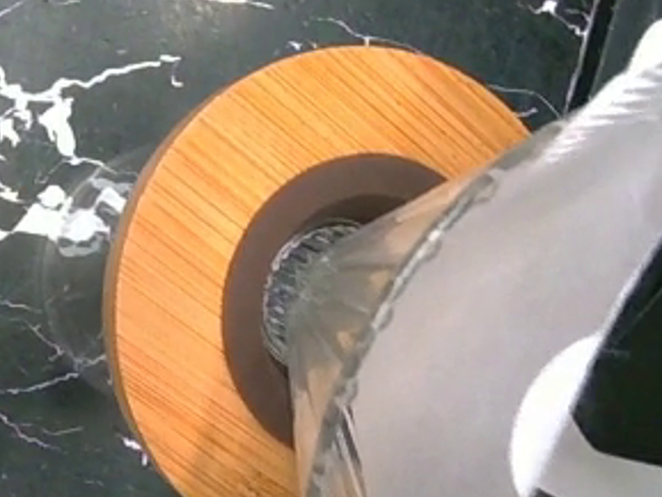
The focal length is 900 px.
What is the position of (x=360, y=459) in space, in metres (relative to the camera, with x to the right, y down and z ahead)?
(0.003, 0.025, 0.105)

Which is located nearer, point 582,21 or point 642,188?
point 642,188

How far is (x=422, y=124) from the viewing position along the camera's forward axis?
181 mm

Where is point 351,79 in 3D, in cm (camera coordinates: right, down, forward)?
(0.3, -3.1, 17.4)

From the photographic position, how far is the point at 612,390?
0.133 meters

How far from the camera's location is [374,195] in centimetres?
17.7

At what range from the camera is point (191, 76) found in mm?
311

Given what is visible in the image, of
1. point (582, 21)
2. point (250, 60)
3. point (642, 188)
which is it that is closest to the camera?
point (642, 188)

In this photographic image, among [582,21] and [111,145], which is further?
[582,21]

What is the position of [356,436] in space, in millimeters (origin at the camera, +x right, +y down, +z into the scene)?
(3, 22, 106)

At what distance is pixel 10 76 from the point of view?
0.926 ft

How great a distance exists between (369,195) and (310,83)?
0.024 meters

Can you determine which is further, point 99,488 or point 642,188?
point 99,488

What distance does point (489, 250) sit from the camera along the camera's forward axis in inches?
4.00

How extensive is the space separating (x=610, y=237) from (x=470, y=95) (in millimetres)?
95

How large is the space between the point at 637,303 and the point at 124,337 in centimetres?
8.1

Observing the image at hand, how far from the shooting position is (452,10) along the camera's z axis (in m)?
0.357

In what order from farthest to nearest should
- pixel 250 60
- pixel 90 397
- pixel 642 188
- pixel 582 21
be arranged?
pixel 582 21 > pixel 250 60 > pixel 90 397 > pixel 642 188

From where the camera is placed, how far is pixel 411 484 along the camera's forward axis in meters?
0.102

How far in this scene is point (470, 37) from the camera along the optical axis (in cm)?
36.1

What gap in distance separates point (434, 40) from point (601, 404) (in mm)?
240

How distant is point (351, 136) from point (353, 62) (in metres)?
0.013

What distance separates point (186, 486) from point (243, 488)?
11 millimetres
